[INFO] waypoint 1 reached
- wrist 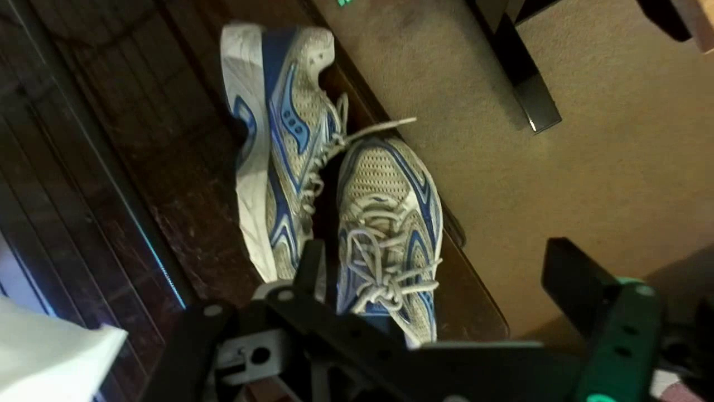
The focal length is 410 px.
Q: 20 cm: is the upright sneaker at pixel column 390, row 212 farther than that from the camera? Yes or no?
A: yes
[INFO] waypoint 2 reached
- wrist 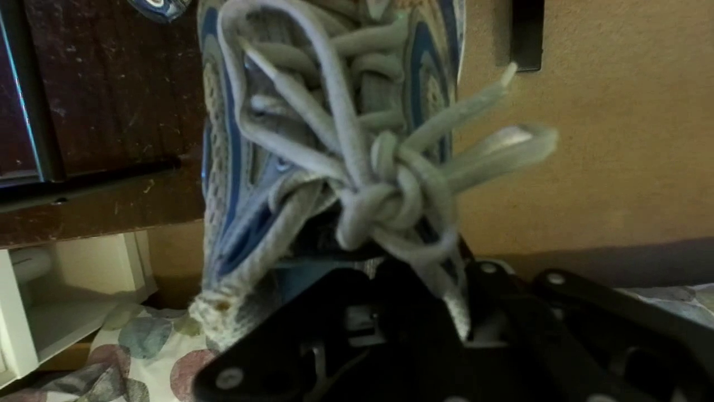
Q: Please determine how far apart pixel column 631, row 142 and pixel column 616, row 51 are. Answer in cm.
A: 24.0 cm
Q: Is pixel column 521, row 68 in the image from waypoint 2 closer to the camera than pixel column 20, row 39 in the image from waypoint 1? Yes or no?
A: no
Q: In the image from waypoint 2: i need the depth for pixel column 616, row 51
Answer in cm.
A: 105.0 cm
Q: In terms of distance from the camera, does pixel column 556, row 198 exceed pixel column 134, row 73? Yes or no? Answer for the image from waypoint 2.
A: yes
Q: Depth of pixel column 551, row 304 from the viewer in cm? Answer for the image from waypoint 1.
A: 119.9 cm
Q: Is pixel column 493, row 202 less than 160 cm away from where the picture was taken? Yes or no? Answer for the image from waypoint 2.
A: yes
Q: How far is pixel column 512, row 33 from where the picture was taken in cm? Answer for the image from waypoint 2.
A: 97.4 cm
